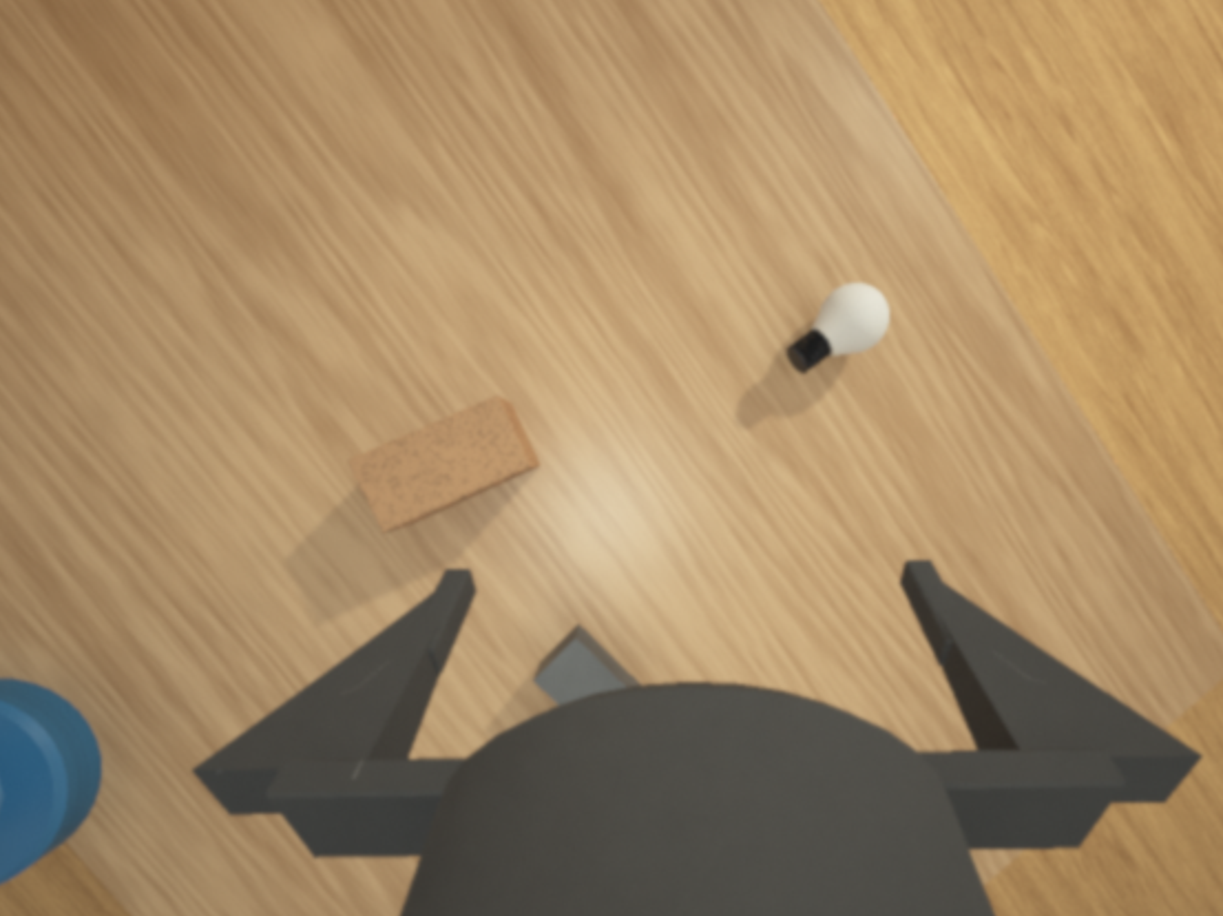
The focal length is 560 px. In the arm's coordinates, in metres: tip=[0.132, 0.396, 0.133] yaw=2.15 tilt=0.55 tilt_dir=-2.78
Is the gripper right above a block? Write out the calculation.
Block: at (580, 669)
Where the gripper would land: (645, 514)
Offset right in the image: about -0.034 m
Offset up in the image: about -0.072 m
Image right, in the arm's axes = (cos(yaw), sin(yaw)) = (cos(2.15), sin(2.15)) = (-0.547, 0.837)
Image up, in the arm's axes = (-sin(yaw), cos(yaw)) = (-0.837, -0.547)
Move = offset right * image right + offset up * image up = -0.034 * (-0.547, 0.837) + (-0.072) * (-0.837, -0.547) = (0.079, 0.011) m
Goal = tip + move = (0.132, 0.396) + (0.079, 0.011) = (0.211, 0.407) m
Distance to move = sqrt(0.079^2 + 0.011^2) = 0.080 m
Lined up (within 0.02 m)? 0.080 >= 0.02, so no
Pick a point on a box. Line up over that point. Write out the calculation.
Box: at (443, 463)
Where the gripper would land: (645, 514)
Offset right in the image: about -0.091 m
Offset up in the image: about 0.029 m
Image right, in the arm's axes = (cos(yaw), sin(yaw)) = (cos(2.15), sin(2.15)) = (-0.547, 0.837)
Image up, in the arm's axes = (-sin(yaw), cos(yaw)) = (-0.837, -0.547)
Move = offset right * image right + offset up * image up = -0.091 * (-0.547, 0.837) + 0.029 * (-0.837, -0.547) = (0.026, -0.092) m
Goal = tip + move = (0.132, 0.396) + (0.026, -0.092) = (0.158, 0.304) m
Distance to move = sqrt(0.026^2 + (-0.092)^2) = 0.096 m
Lined up to begin with (within 0.02 m)? 0.096 >= 0.02, so no
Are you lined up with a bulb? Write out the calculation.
Bulb: at (841, 326)
Where the gripper would land: (645, 514)
Offset right in the image: about 0.096 m
Offset up in the image: about 0.092 m
Image right, in the arm's axes = (cos(yaw), sin(yaw)) = (cos(2.15), sin(2.15)) = (-0.547, 0.837)
Image up, in the arm's axes = (-sin(yaw), cos(yaw)) = (-0.837, -0.547)
Move = offset right * image right + offset up * image up = 0.096 * (-0.547, 0.837) + 0.092 * (-0.837, -0.547) = (-0.130, 0.030) m
Goal = tip + move = (0.132, 0.396) + (-0.130, 0.030) = (0.002, 0.426) m
Distance to move = sqrt((-0.130)^2 + 0.030^2) = 0.133 m
Lined up (within 0.02 m)? 0.133 >= 0.02, so no
